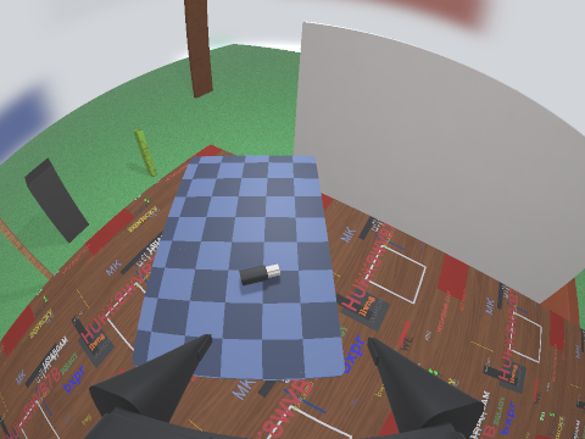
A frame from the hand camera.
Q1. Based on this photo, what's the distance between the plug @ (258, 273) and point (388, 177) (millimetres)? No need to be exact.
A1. 545 millimetres

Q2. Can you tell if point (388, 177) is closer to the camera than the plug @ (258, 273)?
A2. No

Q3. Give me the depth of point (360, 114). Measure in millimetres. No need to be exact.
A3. 622 millimetres

